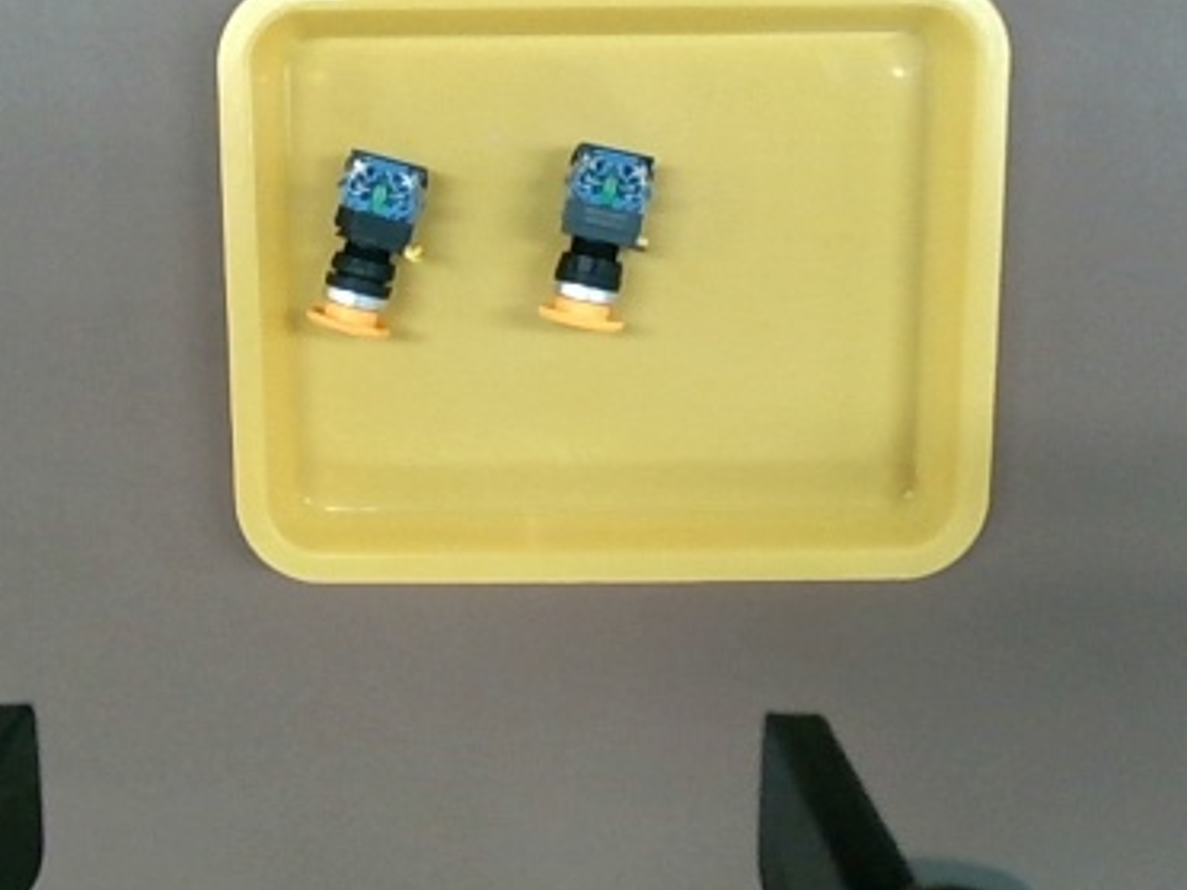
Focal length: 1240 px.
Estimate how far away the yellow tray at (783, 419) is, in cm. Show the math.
True span: about 33.0 cm
Edges: (228, 275), (997, 275)
Apparent span = 997 - 228 = 769 px
Depth = focal length * true span / apparent span = 1240 * 33.0 / 769 = 53.2 cm
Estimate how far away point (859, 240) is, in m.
0.56
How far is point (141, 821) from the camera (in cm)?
60.2
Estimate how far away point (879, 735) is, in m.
0.59
